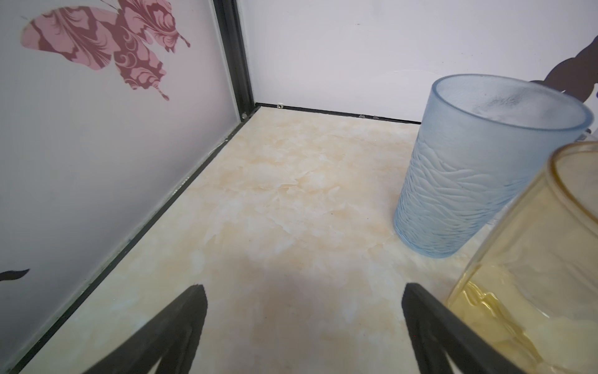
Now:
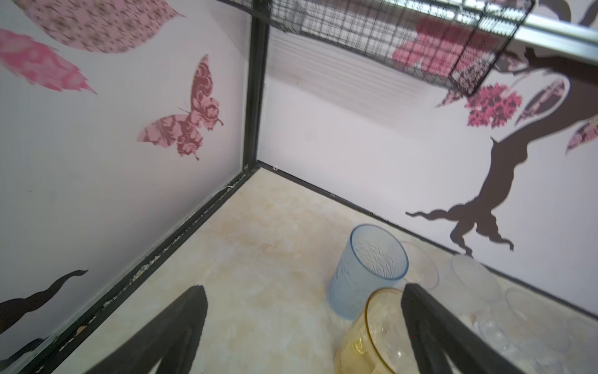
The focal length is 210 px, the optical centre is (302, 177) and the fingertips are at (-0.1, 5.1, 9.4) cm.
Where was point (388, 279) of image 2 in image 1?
[565, 130]
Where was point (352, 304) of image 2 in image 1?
[453, 224]
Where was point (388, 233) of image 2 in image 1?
[504, 78]
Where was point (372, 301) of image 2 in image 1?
[560, 161]
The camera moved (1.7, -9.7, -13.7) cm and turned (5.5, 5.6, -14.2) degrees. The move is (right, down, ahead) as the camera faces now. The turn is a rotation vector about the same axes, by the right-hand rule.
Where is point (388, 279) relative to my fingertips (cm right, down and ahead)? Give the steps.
Same point in image 1: (565, 130)
Lens distortion: small
Corrected for the turn = (565, 130) rotated by (-5.5, -5.6, 14.2) degrees = (518, 211)
Shift in x = 518 − 388 = 130 px
Pixels from centre = 518 − 302 = 216 px
Depth = (focal length × move right − pixels from centre × move ahead) ÷ shift = (210 × 1.7 − 216 × (-13.7)) ÷ 130 = (357 − (-2959.2)) ÷ 130 = 3316.2 ÷ 130 = 25.5 cm
Right of the camera ≈ 10.5 cm
Down from the camera ≈ 11.6 cm
From the fingertips = (right, down, depth) − fingertips = (10.5, 11.6, 25.5) − (-0.1, 5.1, 9.4) = (10.6, 6.5, 16.1) cm
If I closed now, would that point be between the fingertips? no
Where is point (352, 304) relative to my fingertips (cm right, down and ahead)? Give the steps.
Same point in image 1: (453, 224)
Lens distortion: small
Corrected for the turn = (453, 224) rotated by (-5.5, -5.6, 14.2) degrees = (411, 275)
Shift in x = 411 − 352 = 59 px
Pixels from centre = 411 − 302 = 109 px
Depth = (focal length × move right − pixels from centre × move ahead) ÷ shift = (210 × 1.7 − 109 × (-13.7)) ÷ 59 = (357 − (-1493.3)) ÷ 59 = 1850.3 ÷ 59 = 31.4 cm
Right of the camera ≈ 7.5 cm
Down from the camera ≈ 17.7 cm
From the fingertips = (right, down, depth) − fingertips = (7.5, 17.7, 31.4) − (-0.1, 5.1, 9.4) = (7.6, 12.6, 22.0) cm
If I closed now, would that point be between the fingertips? no
